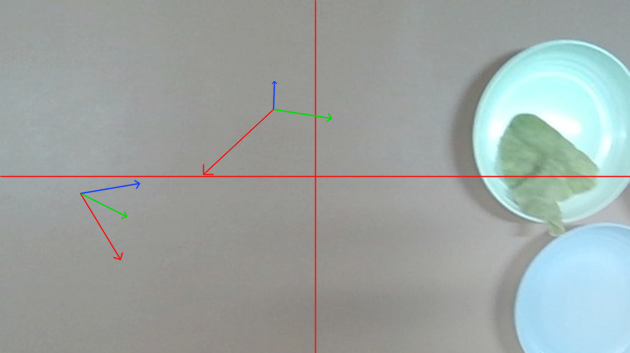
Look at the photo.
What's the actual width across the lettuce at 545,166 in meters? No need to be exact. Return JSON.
{"value_m": 0.10}
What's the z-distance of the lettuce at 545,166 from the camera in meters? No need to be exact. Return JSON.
{"value_m": 0.60}
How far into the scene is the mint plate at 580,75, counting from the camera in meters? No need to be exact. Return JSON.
{"value_m": 0.60}
